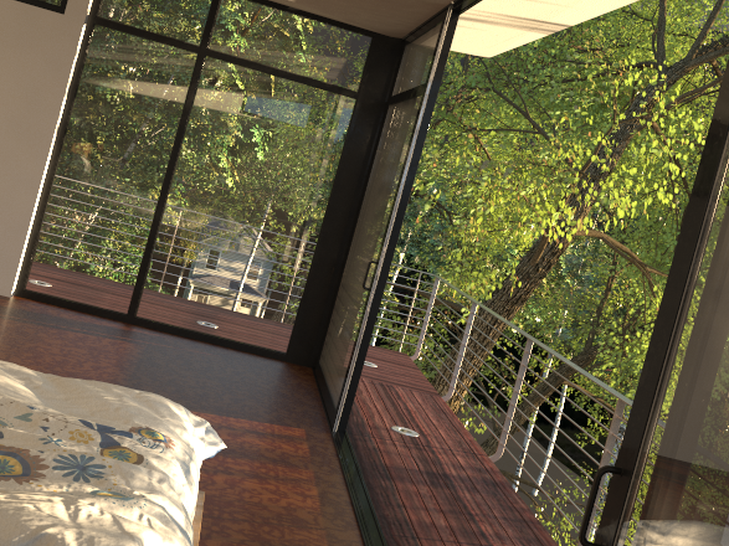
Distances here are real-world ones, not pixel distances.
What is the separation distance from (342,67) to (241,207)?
1.25 metres

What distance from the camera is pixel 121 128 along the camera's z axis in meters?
7.79

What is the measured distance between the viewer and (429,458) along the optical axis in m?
6.23

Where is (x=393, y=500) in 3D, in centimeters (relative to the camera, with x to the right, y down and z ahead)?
(13, 106, 519)

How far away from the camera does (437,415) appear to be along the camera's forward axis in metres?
7.56

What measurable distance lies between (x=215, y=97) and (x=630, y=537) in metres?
6.24

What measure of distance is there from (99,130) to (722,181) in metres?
6.33

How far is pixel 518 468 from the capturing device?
4560 cm

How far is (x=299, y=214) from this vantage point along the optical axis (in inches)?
314

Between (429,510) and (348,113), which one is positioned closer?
(429,510)

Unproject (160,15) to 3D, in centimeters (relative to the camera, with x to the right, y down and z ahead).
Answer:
(-143, -182, 773)

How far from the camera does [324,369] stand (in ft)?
24.3

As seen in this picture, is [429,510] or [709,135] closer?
[709,135]

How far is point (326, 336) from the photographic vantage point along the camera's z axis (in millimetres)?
7784

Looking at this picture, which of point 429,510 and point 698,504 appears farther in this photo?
point 429,510

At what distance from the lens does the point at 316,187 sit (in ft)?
26.2

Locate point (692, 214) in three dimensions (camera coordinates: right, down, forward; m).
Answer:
(0.64, -0.11, 2.11)

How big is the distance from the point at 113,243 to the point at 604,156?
6208 millimetres

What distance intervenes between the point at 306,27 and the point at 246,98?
2.18 ft

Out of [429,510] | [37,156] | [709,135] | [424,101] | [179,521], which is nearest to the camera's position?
[709,135]

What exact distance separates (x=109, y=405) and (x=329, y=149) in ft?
16.2

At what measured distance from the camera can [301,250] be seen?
8.02m

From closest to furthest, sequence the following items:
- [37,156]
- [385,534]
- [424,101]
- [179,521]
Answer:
[179,521] → [385,534] → [424,101] → [37,156]
